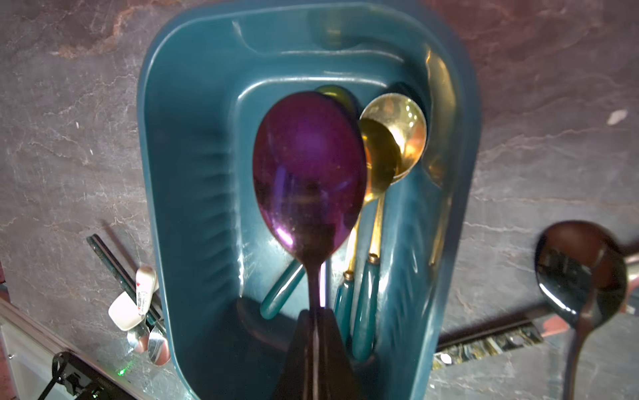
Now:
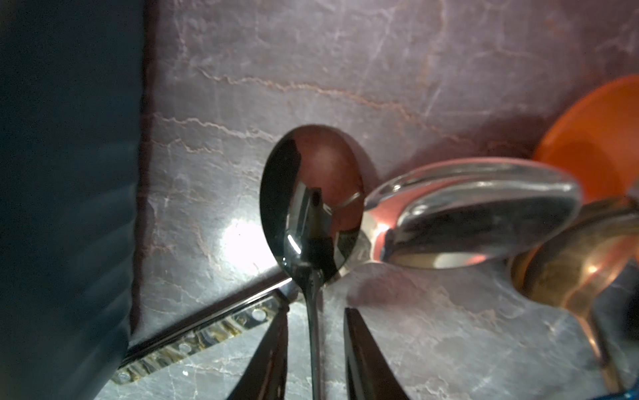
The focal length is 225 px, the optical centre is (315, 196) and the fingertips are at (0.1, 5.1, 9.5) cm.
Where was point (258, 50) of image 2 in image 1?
[518, 182]
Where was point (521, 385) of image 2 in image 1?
out of view
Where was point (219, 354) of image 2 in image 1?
[464, 373]
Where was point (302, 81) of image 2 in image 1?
[550, 196]
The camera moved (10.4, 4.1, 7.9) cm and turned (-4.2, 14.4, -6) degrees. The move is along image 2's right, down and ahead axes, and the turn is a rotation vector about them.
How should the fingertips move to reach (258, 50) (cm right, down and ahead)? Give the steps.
In image 1: (518, 182)
Lens distortion: small
With the camera's turn undone = (518, 182) rotated by (4.2, -14.4, 6) degrees = (435, 184)
Disparity in x = 435 - 258 = 177 px
Pixels from centre = 435 - 315 = 120 px
Depth = (focal length · move right - pixels from centre · move ahead) / disparity = (225 · 10.4 - 120 · 7.9) / 177 = (2340 - 948) / 177 = 1392 / 177 = 7.9 cm
Right of the camera ≈ -2.0 cm
Down from the camera ≈ -4.8 cm
Offset = (right, down, depth) - fingertips = (-2.0, -4.8, 7.9) - (0.1, 5.1, 9.5) = (-2.1, -9.9, -1.6) cm
Between the fingers? no
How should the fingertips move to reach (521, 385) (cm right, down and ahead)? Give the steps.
In image 1: out of view, so can't triangulate
Depth ≈ 10.8 cm
Right of the camera ≈ 9.9 cm
Down from the camera ≈ 8.5 cm
Offset = (right, down, depth) - fingertips = (9.9, 8.5, 10.8) - (0.1, 5.1, 9.5) = (9.8, 3.4, 1.3) cm
Between the fingers? no
